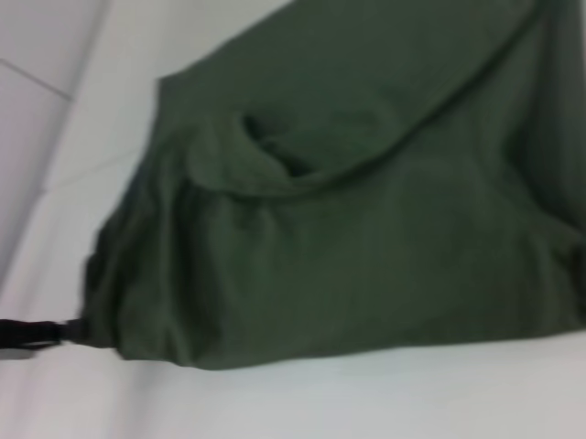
Find the depth of point (355, 326). Measure in millimetres. Leave out the unit.
363
Find the depth of point (250, 120). Measure in millimetres. Leave out the unit.
567
Find the depth of point (18, 151). Measure in millimetres. Leave out the unit.
1042
Find the depth of point (434, 265). Measure in millimetres. Leave out the unit.
333
Find the depth of point (57, 237). Measure in millimetres. Leave out the unit.
857
